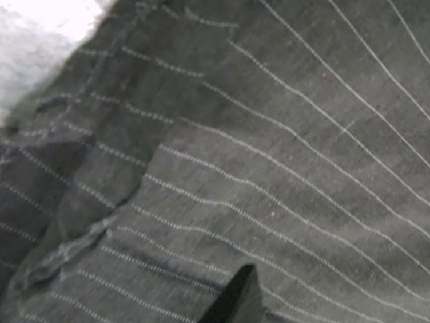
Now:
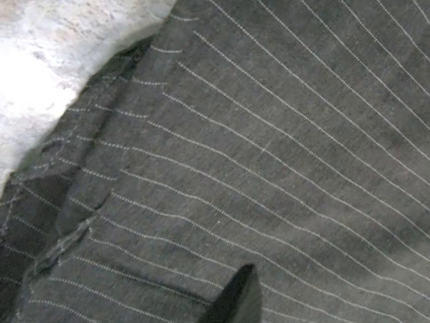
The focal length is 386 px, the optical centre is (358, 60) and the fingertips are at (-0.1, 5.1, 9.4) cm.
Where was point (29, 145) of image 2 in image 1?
[30, 80]
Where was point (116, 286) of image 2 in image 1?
[137, 281]
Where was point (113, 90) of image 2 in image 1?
[152, 26]
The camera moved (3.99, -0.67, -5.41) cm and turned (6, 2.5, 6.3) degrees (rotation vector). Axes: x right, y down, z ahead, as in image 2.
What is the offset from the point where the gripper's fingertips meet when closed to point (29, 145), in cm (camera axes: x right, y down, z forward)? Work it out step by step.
Match in image 1: (30, 80)
Lens distortion: small
With the camera's turn undone = (30, 80) rotated by (-6, -2.5, -6.3) degrees = (1, 162)
Shift in x = 1 - 29 = -28 px
Pixels from centre = 1 - 358 = -357 px
Depth = (focal length × move right - pixels from centre × move ahead) / shift = (386 × 3.99 - (-357) × (-5.41)) / (-28) = (1540.14 - 1931.37) / (-28) = -391.23 / (-28) = 14.0 cm
Right of the camera ≈ -12.0 cm
Down from the camera ≈ 2.8 cm
Offset = (right, down, depth) - fingertips = (-12.0, 2.8, 14.0) - (-0.1, 5.1, 9.4) = (-11.9, -2.3, 4.6) cm
Between the fingers? no
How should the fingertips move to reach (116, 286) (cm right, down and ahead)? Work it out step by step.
Match in image 1: (137, 281)
Lens distortion: small
With the camera's turn undone = (137, 281) rotated by (-6, -2.5, -6.3) degrees = (127, 372)
Shift in y = 372 - 286 = 86 px
Pixels from centre = 372 - 60 = 312 px
Depth = (focal length × move down - pixels from centre × move ahead) / shift = (386 × (-0.67) - 312 × (-5.41)) / 86 = (-258.62 - (-1687.92)) / 86 = 1429.3 / 86 = 16.6 cm
Right of the camera ≈ -10.5 cm
Down from the camera ≈ 9.1 cm
Offset = (right, down, depth) - fingertips = (-10.5, 9.1, 16.6) - (-0.1, 5.1, 9.4) = (-10.4, 4.0, 7.2) cm
Between the fingers? no
